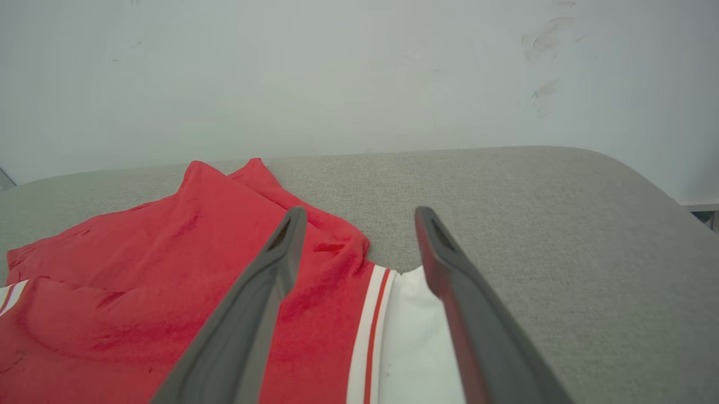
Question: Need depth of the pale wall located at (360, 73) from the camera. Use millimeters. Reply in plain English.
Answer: The pale wall located at (360, 73) lies at roughly 531 millimeters from the camera.

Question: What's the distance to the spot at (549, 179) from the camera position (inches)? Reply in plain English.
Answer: From where the picture was taken, the spot at (549, 179) is about 12.6 inches away.

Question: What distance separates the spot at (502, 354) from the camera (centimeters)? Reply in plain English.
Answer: The distance between the lens and the spot at (502, 354) is 6.0 centimeters.

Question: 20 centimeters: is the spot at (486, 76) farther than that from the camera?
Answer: Yes

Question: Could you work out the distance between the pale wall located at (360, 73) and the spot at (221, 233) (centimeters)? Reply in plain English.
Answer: The distance of the pale wall located at (360, 73) from the spot at (221, 233) is about 40.4 centimeters.

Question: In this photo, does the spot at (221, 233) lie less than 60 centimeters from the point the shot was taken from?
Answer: Yes

